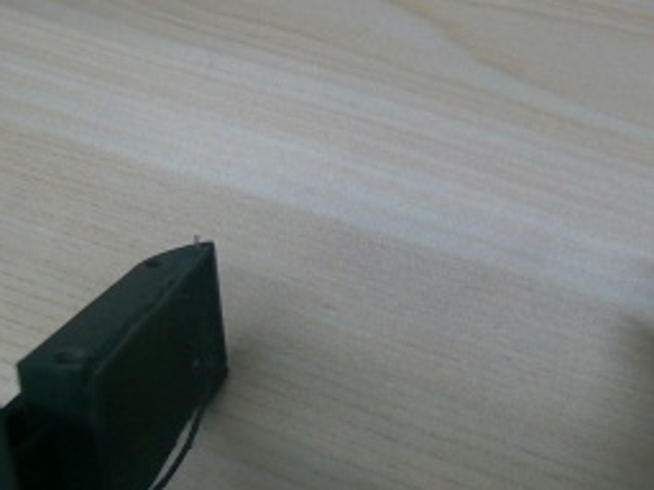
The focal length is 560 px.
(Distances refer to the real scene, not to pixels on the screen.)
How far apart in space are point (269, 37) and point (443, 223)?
0.227ft

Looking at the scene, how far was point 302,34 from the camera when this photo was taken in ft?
0.469

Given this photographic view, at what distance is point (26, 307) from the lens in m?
0.115

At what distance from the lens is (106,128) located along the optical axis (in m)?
0.134

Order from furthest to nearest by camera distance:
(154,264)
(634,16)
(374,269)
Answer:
1. (634,16)
2. (374,269)
3. (154,264)

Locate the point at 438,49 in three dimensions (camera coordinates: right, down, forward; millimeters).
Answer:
(28, -49, 136)

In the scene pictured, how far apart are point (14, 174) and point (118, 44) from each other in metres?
0.042

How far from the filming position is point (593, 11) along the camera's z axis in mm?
137

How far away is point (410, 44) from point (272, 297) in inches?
2.90

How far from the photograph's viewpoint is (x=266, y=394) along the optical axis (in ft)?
0.331

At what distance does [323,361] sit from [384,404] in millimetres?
14

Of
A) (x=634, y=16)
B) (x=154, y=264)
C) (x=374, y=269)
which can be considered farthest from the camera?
(x=634, y=16)

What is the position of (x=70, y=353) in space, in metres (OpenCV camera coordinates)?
(-0.026, 0.011, 0.062)

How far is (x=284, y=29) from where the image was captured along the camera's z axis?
0.473ft

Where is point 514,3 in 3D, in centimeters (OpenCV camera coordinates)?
(5.0, -6.4, 14.1)

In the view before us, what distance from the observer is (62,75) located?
14.4 centimetres

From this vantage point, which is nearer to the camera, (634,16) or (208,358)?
(208,358)

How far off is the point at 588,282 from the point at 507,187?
0.026 m

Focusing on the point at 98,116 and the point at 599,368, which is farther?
the point at 98,116

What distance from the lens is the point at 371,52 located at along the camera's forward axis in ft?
0.451

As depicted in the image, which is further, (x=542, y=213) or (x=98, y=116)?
(x=98, y=116)

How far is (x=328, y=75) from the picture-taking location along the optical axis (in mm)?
135

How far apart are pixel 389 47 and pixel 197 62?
48 millimetres
